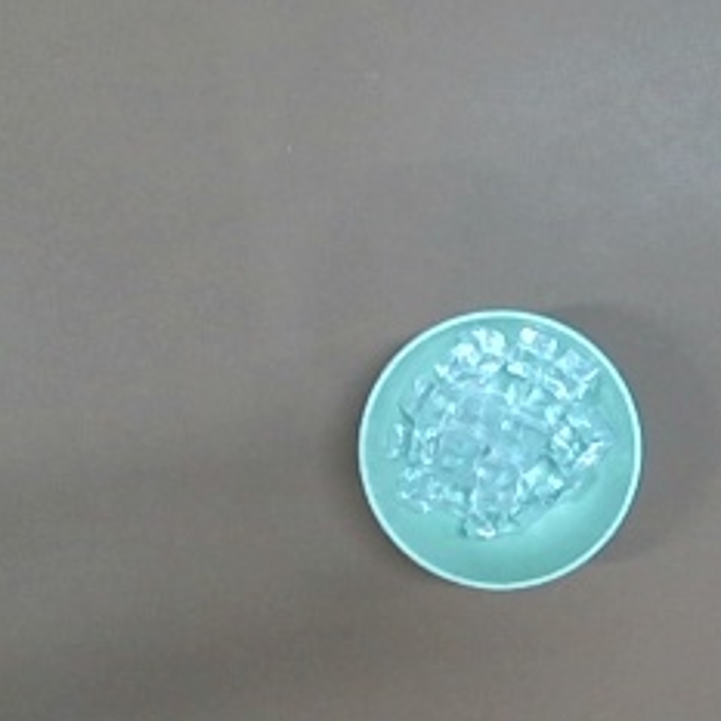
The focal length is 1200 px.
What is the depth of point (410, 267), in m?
0.610
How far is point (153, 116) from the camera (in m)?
0.600
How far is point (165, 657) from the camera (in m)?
0.642
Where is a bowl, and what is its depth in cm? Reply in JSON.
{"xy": [385, 456], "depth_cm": 59.2}
